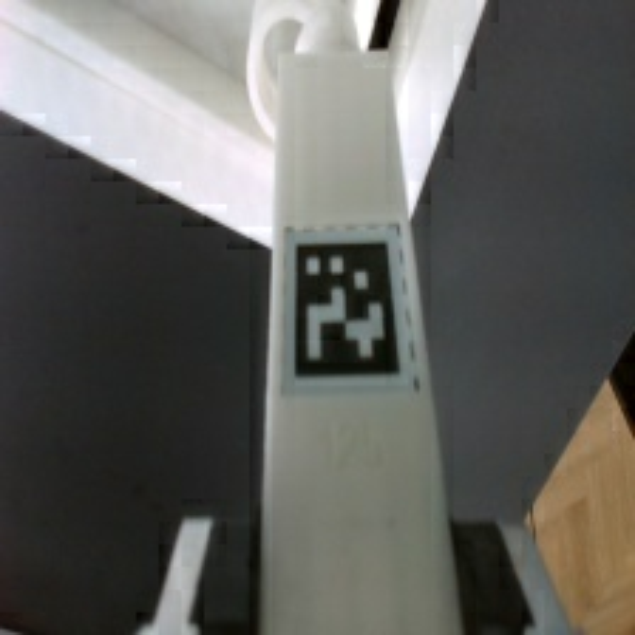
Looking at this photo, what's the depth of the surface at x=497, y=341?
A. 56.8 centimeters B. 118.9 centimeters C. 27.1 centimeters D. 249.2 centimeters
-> C.
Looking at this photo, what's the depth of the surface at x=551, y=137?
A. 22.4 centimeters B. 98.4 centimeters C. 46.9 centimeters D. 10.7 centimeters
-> A.
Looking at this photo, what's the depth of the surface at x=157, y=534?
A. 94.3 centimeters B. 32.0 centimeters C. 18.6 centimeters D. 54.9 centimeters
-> B.
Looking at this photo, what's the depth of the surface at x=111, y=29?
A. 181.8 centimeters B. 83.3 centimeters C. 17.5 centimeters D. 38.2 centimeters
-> C.
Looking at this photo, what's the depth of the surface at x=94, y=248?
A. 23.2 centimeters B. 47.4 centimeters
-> A.
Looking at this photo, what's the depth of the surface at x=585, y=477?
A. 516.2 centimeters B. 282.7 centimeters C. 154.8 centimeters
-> C.
